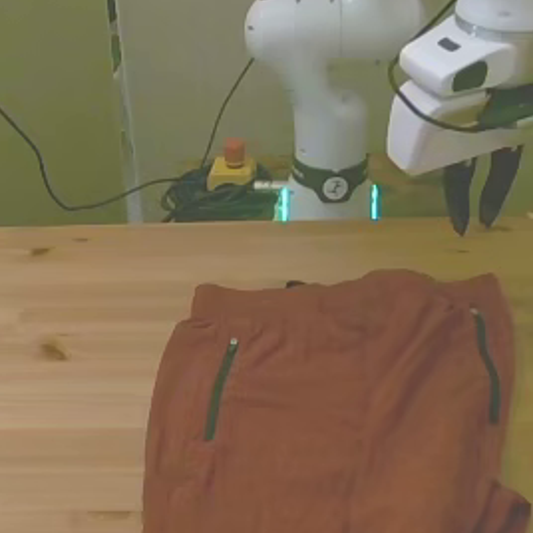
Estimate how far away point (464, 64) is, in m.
0.62
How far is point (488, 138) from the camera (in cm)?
70.0
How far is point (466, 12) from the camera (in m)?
0.63
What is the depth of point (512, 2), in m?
0.60
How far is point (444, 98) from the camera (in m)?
0.64
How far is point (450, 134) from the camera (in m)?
0.68
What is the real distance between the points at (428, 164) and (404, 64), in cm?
8.9
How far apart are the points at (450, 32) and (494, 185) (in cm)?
16.8
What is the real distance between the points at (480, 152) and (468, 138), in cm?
3.4
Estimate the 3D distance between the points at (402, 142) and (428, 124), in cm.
3.0
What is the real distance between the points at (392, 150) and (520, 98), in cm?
12.0
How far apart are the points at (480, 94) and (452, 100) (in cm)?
2.6
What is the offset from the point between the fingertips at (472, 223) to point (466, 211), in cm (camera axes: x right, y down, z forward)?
-1.6, -0.9, -3.1
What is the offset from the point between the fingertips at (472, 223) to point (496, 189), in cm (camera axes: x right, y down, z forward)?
1.2, -3.0, -3.3
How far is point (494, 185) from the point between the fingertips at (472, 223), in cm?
5.0
